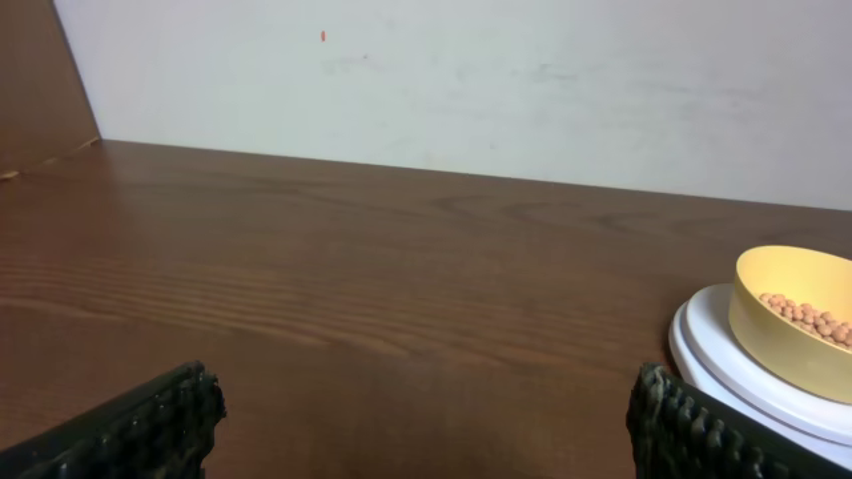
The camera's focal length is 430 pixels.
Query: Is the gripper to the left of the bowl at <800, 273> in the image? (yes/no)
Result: yes
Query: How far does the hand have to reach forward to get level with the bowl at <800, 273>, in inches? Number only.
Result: 8
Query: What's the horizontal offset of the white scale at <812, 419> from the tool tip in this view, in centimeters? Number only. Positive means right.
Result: 23
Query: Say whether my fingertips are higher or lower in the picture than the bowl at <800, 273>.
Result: lower
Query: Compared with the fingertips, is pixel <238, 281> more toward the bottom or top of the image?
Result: top
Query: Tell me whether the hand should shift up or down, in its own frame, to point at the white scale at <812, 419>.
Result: down
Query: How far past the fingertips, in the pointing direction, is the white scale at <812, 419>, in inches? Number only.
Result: 4
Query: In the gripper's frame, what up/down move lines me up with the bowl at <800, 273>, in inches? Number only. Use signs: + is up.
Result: -4
